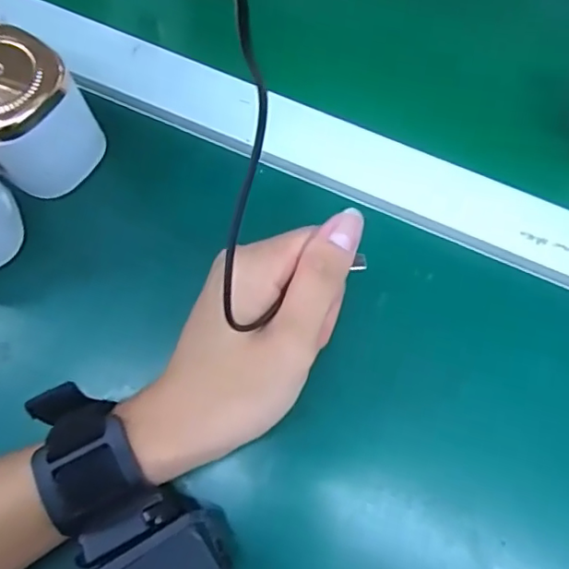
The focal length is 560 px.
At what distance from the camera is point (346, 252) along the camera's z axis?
9.34 inches

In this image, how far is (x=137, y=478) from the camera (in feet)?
0.754

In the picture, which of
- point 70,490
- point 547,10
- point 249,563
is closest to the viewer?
point 70,490

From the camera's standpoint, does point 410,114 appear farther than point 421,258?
Yes

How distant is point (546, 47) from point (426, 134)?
0.577ft

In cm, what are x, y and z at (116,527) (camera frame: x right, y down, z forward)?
(-6.7, 9.6, 23.9)

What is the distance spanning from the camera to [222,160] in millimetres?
350

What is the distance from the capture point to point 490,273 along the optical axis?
12.13 inches

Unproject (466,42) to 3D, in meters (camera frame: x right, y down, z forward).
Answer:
(0.225, -0.300, 0.650)

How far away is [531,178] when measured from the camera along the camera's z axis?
0.717m

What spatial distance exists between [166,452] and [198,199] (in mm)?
172

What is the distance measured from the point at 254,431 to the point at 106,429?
0.191 feet

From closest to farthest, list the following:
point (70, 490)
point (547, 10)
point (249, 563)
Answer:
point (70, 490) < point (249, 563) < point (547, 10)

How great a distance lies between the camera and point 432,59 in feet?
2.178

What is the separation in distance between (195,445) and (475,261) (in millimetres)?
179

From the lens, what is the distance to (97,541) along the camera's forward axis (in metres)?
0.238

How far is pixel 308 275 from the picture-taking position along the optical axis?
23.1 cm

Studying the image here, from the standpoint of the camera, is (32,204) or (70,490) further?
(32,204)

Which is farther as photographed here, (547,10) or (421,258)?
(547,10)

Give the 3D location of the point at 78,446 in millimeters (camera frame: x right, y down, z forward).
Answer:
(-79, 61, 226)

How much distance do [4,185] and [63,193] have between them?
0.100 feet

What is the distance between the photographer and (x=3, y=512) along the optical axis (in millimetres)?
227

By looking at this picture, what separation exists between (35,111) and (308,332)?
0.164 m
